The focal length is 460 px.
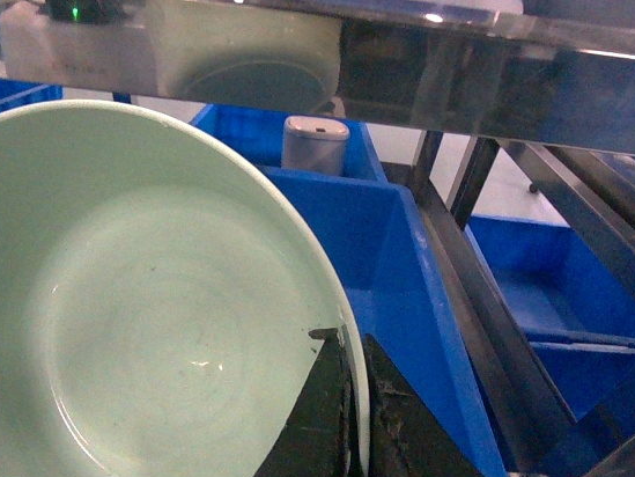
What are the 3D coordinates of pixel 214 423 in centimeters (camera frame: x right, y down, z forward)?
(-2.8, 5.0, 12.5)

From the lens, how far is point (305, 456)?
65 millimetres

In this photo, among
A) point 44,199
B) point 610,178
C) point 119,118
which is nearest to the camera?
point 119,118

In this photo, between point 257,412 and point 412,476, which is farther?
point 257,412

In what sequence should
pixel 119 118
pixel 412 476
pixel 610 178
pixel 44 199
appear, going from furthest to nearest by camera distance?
pixel 610 178 → pixel 44 199 → pixel 119 118 → pixel 412 476

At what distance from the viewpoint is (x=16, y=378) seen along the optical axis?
0.128 meters

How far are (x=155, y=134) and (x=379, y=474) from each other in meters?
0.071

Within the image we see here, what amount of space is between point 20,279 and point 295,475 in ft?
0.337

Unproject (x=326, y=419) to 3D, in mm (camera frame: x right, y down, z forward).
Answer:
(1, 28, 72)

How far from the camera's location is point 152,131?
3.38 inches

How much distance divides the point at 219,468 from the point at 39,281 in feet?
0.233

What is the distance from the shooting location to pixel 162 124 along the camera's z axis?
8.2 centimetres

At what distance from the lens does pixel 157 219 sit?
0.121 metres

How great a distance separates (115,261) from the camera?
0.126 meters

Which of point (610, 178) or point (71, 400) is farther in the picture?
point (610, 178)

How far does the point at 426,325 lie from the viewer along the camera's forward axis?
1.351ft

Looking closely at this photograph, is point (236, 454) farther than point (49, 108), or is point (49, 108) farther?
point (236, 454)

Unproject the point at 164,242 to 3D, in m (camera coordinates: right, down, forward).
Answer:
(-0.041, 0.001, 0.123)

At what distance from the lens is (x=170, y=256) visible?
0.407 ft

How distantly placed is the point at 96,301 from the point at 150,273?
19 mm

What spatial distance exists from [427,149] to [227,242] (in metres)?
0.951

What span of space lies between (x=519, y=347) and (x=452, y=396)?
296mm

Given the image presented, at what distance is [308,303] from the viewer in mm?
101
